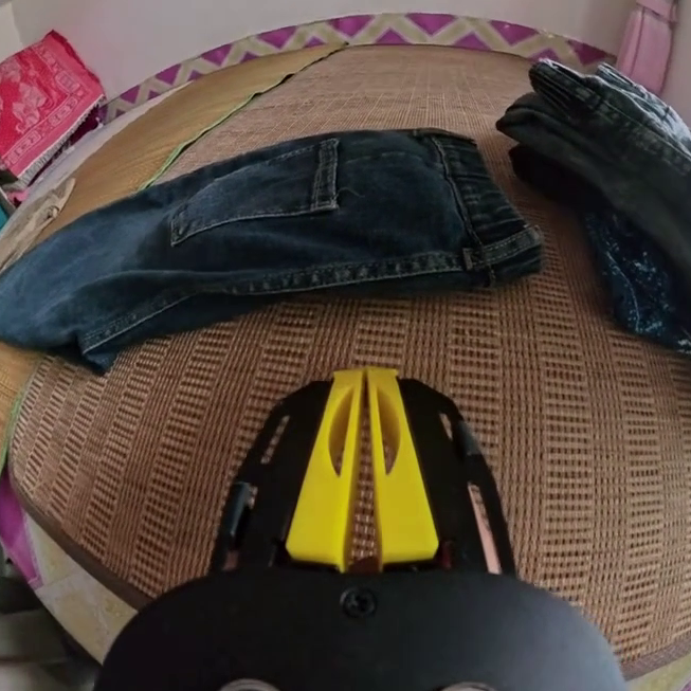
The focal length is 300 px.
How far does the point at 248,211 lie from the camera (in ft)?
1.150

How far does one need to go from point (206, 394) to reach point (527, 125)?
0.534 metres

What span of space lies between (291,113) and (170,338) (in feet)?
2.349

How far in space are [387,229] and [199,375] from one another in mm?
264

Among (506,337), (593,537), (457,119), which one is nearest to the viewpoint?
(593,537)

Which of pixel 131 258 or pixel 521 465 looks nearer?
pixel 521 465

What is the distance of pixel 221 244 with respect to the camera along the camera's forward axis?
0.334m

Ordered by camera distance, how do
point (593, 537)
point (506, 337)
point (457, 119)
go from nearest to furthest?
point (593, 537)
point (506, 337)
point (457, 119)

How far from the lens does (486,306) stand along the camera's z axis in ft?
1.016

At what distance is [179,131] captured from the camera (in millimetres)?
791

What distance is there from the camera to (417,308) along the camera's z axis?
321 millimetres

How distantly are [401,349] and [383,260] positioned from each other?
9.4 centimetres

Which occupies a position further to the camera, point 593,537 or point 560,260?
point 560,260

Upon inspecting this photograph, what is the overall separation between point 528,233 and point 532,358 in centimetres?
13.5

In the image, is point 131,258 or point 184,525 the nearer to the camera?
point 184,525

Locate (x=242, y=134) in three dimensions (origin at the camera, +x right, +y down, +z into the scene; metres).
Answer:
(-0.271, -0.543, 0.648)

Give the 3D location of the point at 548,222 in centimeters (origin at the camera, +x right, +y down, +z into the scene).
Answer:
(29.7, -19.1, 36.4)

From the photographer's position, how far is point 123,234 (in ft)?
1.489

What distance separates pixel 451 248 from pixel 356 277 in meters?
0.106

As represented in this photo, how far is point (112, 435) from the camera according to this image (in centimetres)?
30.2

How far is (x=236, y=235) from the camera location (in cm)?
33.2

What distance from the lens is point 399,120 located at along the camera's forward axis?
0.582 meters

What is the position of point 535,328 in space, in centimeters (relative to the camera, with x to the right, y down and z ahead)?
(20.8, -2.2, 28.8)
